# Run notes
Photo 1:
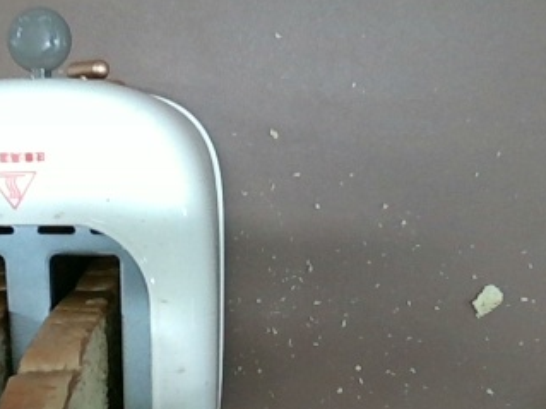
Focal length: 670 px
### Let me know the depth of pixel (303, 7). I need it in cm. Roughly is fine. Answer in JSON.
{"estimate_cm": 38}

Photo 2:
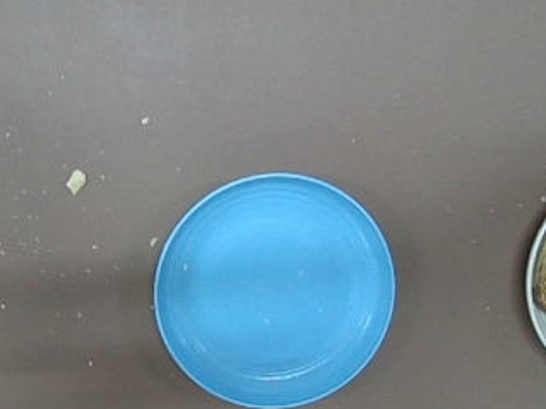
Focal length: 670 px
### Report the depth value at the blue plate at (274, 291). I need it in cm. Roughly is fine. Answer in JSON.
{"estimate_cm": 57}

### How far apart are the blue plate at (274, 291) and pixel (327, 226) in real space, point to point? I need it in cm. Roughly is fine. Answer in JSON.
{"estimate_cm": 7}

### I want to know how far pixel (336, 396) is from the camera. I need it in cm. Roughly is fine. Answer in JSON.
{"estimate_cm": 59}

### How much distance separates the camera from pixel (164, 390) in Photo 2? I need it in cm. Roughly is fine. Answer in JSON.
{"estimate_cm": 57}

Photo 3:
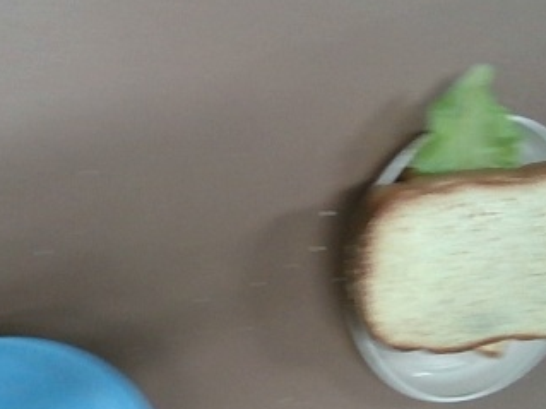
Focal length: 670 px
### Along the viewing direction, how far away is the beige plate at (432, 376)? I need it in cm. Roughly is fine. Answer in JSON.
{"estimate_cm": 47}

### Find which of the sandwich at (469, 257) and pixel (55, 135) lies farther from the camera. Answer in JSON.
{"estimate": "sandwich at (469, 257)"}

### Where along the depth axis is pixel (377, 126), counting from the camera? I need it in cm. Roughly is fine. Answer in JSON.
{"estimate_cm": 45}

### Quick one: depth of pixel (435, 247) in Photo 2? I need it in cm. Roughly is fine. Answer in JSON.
{"estimate_cm": 59}

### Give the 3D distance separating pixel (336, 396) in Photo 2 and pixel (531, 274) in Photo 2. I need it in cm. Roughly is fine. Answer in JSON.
{"estimate_cm": 19}

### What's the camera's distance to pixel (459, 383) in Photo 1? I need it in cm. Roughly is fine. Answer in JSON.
{"estimate_cm": 41}

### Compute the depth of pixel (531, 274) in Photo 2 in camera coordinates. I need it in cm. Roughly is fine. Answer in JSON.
{"estimate_cm": 59}

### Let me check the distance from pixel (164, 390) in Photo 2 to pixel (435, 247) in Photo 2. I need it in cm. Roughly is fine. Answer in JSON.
{"estimate_cm": 26}

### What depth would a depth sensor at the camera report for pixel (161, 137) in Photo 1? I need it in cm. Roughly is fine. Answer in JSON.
{"estimate_cm": 23}

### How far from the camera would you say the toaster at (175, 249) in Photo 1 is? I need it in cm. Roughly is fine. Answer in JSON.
{"estimate_cm": 23}

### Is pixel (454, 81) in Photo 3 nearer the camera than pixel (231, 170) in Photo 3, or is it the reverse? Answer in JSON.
{"estimate": "pixel (231, 170) in Photo 3"}

